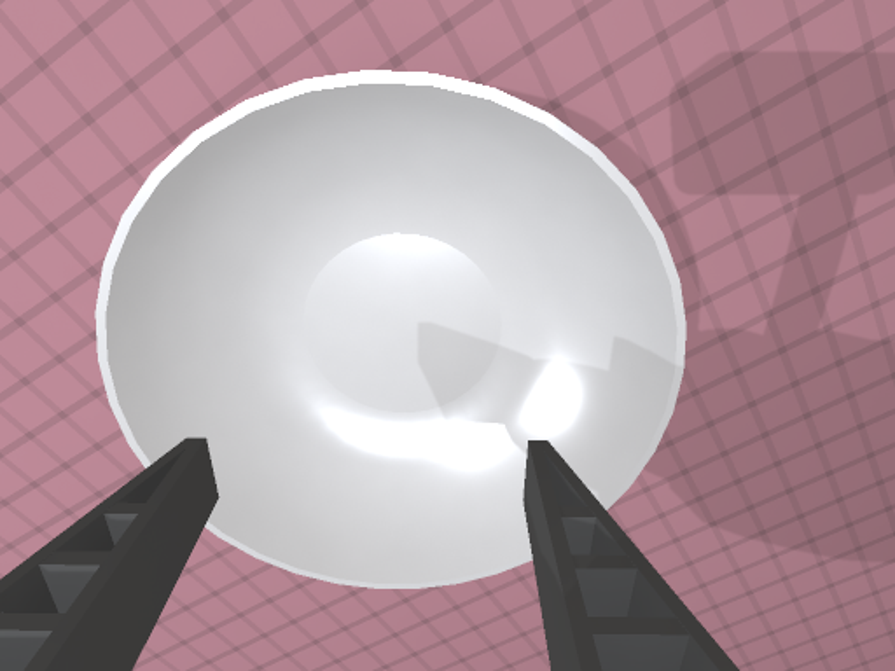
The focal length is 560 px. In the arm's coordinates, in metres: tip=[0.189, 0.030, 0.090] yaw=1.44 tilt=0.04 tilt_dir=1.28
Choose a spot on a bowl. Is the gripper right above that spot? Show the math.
Bowl: at (390, 322)
Where the gripper would land: (393, 293)
Offset right in the picture ≈ -0.001 m
Offset up in the picture ≈ -0.013 m
Picture right, in the arm's axes = (cos(yaw), sin(yaw)) = (cos(1.44), sin(1.44)) = (0.130, 0.991)
Picture up, in the arm's axes = (-sin(yaw), cos(yaw)) = (-0.991, 0.130)
Move = offset right * picture right + offset up * picture up = -0.001 * (0.130, 0.991) + (-0.013) * (-0.991, 0.130) = (0.013, -0.003) m
Goal = tip + move = (0.189, 0.030) + (0.013, -0.003) = (0.202, 0.027) m
Distance to move = sqrt(0.013^2 + (-0.003)^2) = 0.013 m
Lined up (within 0.02 m)? 0.013 < 0.02, so yes
